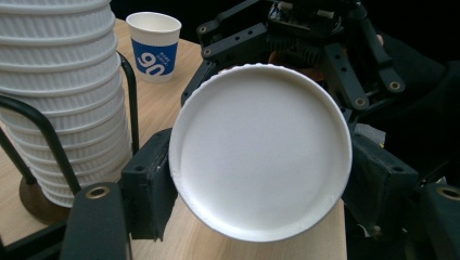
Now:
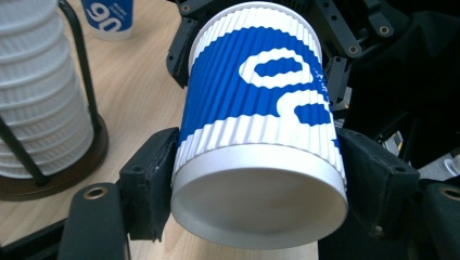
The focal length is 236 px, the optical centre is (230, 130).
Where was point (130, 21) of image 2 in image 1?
[172, 66]
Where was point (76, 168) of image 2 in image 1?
hidden
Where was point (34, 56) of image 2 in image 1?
[98, 106]
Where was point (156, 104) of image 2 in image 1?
hidden
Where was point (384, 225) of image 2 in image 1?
on the gripper
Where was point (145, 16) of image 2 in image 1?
[185, 61]
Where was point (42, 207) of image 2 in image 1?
hidden
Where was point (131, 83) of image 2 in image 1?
[169, 122]
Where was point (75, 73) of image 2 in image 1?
[125, 116]
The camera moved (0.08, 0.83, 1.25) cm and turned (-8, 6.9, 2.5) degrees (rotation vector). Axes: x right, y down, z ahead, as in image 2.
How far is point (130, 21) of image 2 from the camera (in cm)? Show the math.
In image 1: (172, 66)
Lens distortion: small
Corrected for the turn = (172, 66) rotated by (8, -6.9, -2.5) degrees = (133, 29)
Parallax in y = 29 − 21 = 8 px, too small to triangulate
Depth by eye ≈ 34.8 cm
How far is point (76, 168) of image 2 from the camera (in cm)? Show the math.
In image 1: hidden, so can't triangulate
Depth by eye ≈ 19.9 cm
